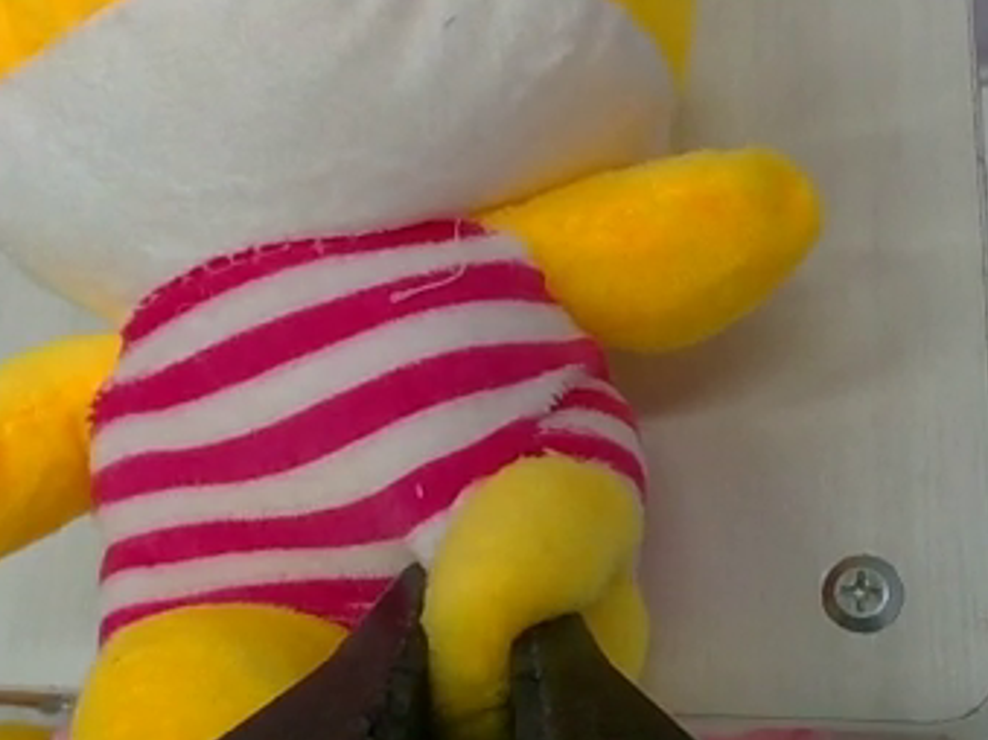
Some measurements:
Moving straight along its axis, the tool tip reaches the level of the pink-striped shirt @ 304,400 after 17mm.
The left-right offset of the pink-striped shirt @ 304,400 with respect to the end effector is 22mm to the left.
